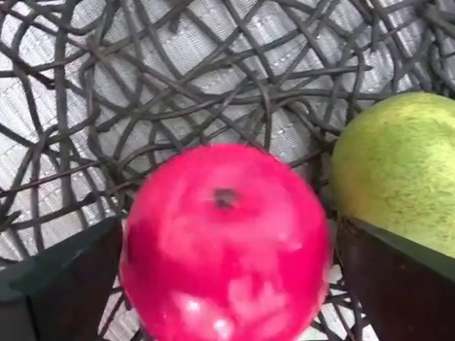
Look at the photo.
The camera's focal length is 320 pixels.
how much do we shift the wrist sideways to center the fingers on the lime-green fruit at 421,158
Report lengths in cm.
7.2 centimeters right.

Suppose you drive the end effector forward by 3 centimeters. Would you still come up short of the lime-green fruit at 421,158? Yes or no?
No.

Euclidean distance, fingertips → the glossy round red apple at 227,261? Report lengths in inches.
~0.7 inches.

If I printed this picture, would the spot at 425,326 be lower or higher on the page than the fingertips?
Lower.

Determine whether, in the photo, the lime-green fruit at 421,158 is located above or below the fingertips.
Above.

